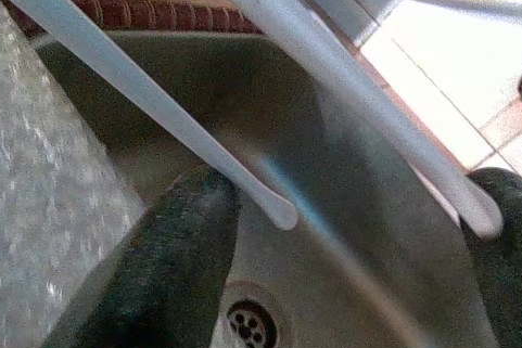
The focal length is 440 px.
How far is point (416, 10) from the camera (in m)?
0.477
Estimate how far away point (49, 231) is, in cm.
11.3
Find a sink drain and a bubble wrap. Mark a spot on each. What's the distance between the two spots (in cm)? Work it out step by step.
Sink drain: pixel (251, 321), depth: about 38.1 cm
Bubble wrap: pixel (50, 207), depth: about 11.7 cm
Gap across the image: about 12.9 cm
Depth gap = 38.1 - 11.7 = 26.4 cm
Distance = sqrt(gap across the image^2 + depth gap^2) = sqrt(12.9^2 + 26.4^2) = 29.4 cm
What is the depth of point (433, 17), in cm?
47.1
